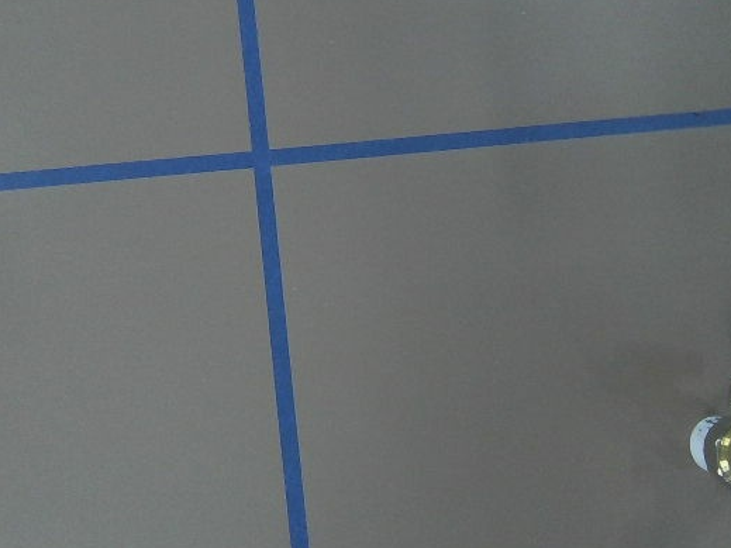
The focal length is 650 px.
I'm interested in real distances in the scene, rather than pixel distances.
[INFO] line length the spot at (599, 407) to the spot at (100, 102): 348 millimeters
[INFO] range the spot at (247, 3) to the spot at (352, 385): 237 millimeters
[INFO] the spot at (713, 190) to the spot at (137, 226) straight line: 351 millimeters
